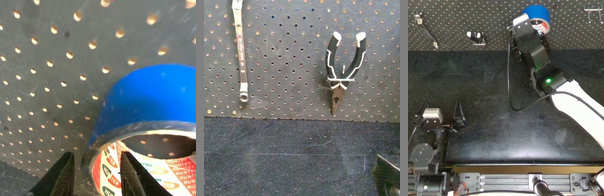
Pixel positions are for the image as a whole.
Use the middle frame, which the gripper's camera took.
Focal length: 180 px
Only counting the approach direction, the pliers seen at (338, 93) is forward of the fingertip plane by 9.3 in.
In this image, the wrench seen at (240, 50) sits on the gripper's left.
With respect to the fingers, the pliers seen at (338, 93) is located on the right.
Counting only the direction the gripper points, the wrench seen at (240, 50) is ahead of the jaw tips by 9.5 in.
